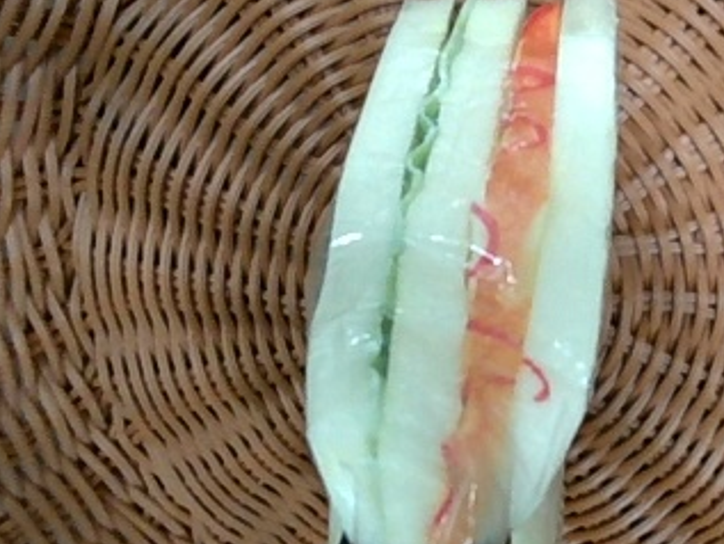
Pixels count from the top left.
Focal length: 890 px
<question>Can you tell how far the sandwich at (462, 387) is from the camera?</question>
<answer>14.1 centimetres</answer>
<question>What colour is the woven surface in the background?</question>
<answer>Brown</answer>
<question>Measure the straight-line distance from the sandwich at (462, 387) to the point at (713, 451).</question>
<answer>10.8 centimetres</answer>
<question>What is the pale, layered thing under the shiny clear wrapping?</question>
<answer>It looks like a sandwich with layers of white bread and filling.</answer>
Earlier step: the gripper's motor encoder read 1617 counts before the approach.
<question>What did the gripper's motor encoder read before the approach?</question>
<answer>1617 counts</answer>
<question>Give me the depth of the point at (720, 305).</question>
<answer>20.8 centimetres</answer>
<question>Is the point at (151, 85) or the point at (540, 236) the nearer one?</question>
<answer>the point at (540, 236)</answer>
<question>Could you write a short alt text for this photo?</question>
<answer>A plastic-wrapped sandwich with green and orange fillings rests on brown wickerwork.</answer>
